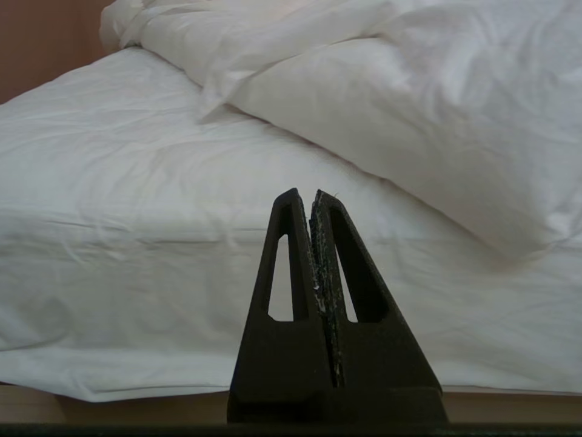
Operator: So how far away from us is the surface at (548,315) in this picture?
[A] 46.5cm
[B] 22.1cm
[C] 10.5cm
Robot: [A] 46.5cm
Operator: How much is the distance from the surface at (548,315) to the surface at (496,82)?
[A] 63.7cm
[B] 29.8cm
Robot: [B] 29.8cm
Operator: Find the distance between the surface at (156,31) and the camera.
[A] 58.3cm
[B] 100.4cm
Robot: [B] 100.4cm
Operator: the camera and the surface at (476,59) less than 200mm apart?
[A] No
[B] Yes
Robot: [A] No
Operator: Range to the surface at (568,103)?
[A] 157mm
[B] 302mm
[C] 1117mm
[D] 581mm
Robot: [B] 302mm
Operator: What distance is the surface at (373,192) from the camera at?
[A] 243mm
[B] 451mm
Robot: [B] 451mm
